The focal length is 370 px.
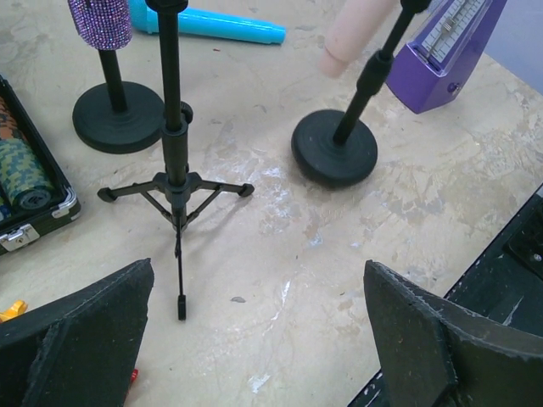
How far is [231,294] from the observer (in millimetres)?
369

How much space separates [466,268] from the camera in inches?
17.05

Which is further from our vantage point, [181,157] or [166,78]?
[181,157]

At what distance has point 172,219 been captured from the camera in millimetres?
364

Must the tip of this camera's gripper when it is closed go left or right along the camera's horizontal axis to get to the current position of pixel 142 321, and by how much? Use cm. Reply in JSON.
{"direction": "left", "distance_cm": 4.3}

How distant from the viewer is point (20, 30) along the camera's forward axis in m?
0.507

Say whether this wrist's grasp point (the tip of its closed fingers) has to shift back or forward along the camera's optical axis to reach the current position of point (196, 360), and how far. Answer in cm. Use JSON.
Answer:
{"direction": "forward", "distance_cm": 18.4}

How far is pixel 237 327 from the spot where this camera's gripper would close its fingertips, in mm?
229

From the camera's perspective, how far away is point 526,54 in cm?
66.6

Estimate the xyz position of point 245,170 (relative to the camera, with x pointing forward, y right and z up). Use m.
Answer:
(0.451, -0.032, 0.040)

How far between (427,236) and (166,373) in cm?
33.1

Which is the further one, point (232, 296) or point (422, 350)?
point (232, 296)

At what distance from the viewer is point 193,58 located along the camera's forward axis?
0.539m

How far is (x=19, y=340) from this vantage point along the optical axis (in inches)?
2.81

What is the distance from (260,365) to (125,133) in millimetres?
298

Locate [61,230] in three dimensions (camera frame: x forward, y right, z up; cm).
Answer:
(37.3, -21.4, -2.7)

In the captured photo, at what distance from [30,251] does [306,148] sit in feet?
1.019

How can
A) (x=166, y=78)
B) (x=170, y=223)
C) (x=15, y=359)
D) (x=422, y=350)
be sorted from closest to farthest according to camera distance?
(x=15, y=359) < (x=422, y=350) < (x=166, y=78) < (x=170, y=223)

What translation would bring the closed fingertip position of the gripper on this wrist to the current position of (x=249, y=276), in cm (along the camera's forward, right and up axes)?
(23.4, -1.7, -5.1)

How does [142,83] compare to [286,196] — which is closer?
[286,196]

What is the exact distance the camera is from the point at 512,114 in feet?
1.994

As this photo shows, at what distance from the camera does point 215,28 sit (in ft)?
1.798

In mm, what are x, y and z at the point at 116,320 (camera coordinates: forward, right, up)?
(111, -47, -35)

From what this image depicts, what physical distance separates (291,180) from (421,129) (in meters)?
0.236

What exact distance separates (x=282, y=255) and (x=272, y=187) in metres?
0.089

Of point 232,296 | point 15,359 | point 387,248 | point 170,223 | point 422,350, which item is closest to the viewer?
point 15,359

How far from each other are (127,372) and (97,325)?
3.1cm
